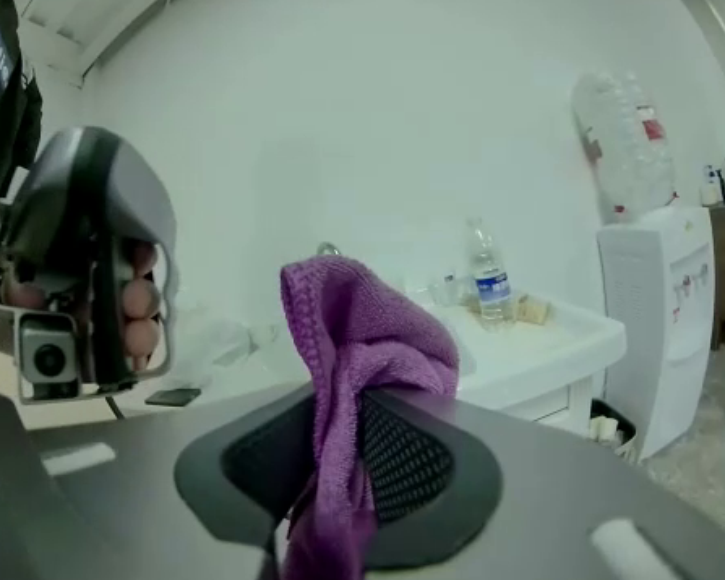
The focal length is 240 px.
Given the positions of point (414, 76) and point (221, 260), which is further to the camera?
point (221, 260)

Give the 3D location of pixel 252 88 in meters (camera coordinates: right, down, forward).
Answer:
(-0.402, -0.733, 0.671)

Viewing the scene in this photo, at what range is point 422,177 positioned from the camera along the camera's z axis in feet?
2.239

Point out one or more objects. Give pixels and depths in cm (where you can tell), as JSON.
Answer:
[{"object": "cabinet", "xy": [545, 347]}, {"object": "cloth", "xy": [344, 420], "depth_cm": 9.7}]

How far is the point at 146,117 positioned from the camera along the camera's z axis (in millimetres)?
733

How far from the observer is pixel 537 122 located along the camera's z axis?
596mm

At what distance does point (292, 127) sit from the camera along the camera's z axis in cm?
68.7

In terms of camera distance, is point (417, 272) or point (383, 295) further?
point (417, 272)

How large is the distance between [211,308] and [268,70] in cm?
92.5

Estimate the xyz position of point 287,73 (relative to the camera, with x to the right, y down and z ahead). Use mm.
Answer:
(-261, -764, 653)

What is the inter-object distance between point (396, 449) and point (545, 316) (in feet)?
1.587

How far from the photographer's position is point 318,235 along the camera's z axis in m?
0.742

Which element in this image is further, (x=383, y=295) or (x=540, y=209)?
(x=540, y=209)

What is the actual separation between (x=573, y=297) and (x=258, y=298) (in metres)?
1.077

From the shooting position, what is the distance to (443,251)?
2.363 feet

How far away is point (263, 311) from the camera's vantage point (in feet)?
2.655

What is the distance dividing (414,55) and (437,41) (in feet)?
0.357

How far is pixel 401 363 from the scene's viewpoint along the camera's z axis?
0.329 feet
